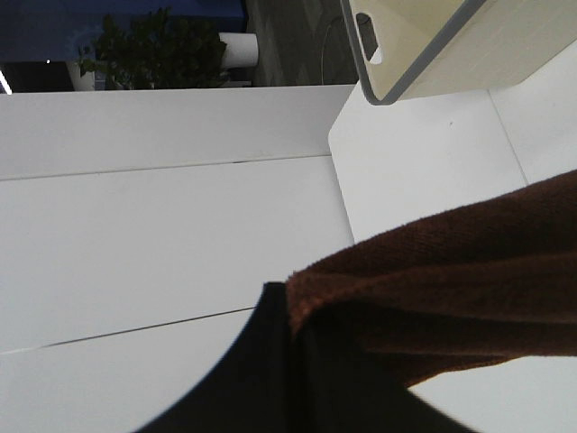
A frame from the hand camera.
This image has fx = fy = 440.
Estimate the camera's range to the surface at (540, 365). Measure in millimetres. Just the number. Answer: 630
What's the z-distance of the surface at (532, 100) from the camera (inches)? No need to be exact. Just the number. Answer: 24
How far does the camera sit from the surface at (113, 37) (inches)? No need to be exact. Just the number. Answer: 169
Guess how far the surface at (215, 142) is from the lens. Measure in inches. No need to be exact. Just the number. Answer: 50
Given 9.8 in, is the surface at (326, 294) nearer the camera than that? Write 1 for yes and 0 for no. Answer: 1
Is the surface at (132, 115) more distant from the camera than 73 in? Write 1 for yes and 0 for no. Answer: 0
